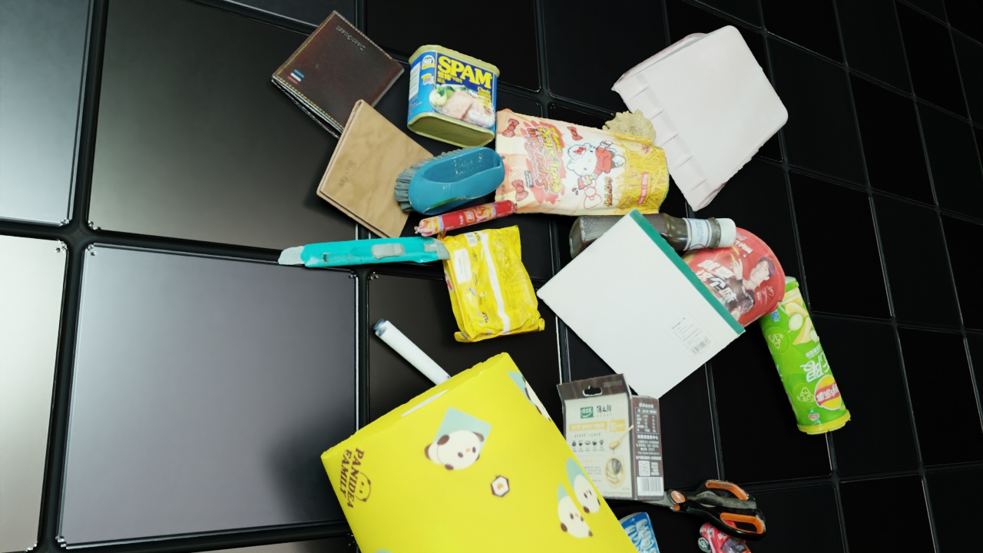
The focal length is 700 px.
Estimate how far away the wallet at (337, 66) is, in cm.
73.8
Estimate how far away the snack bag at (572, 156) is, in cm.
84.7
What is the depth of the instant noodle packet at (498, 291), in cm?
76.4
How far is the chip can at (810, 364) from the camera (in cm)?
100.9
